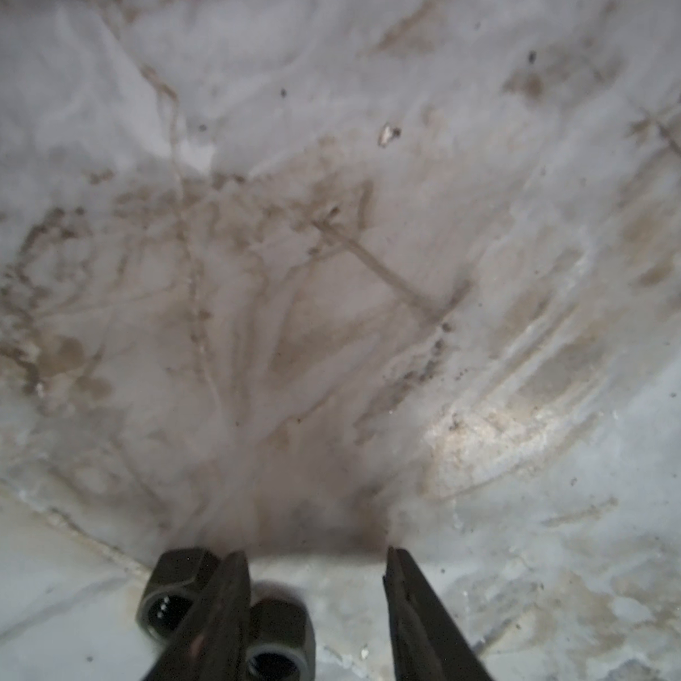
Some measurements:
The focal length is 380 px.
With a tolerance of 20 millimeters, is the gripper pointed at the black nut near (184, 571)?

No.

